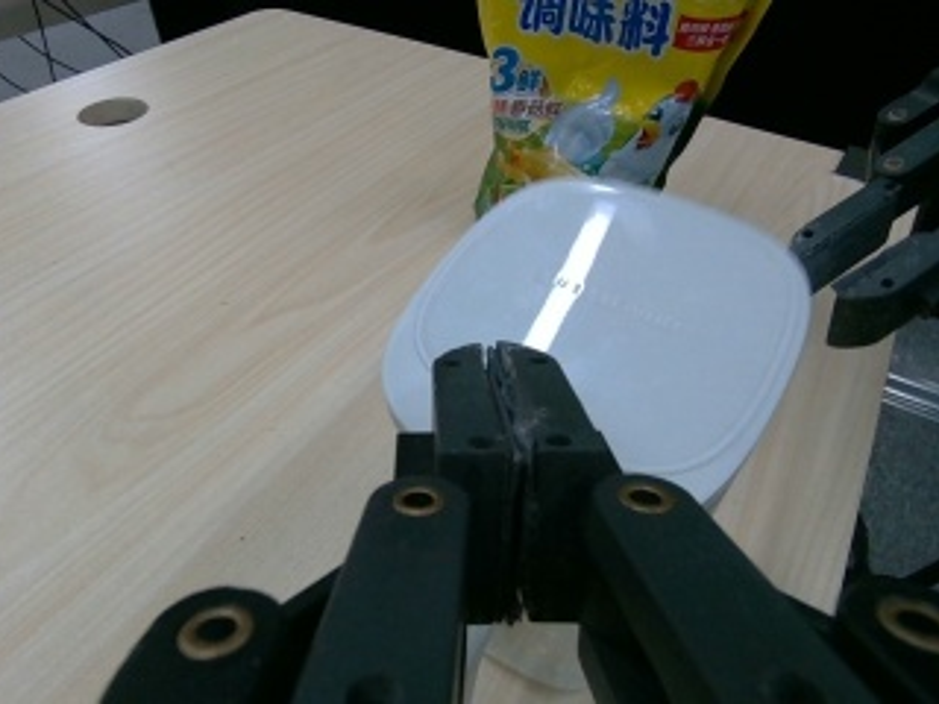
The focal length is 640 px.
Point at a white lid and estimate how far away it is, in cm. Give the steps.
Location: (603, 271)
Edge pixels: (426, 285), (791, 373)
Apparent size = √((791 − 426)² + (373 − 285)²) = 375 px
Actual size ≈ 8.3 cm
Distance = focal length × actual size / apparent size = 640 × 8.3 / 375 = 14.2 cm
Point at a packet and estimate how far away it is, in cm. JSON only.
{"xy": [611, 66], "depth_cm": 28.1}
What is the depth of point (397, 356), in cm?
14.6
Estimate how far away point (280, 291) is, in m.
0.327
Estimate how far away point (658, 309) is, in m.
0.138
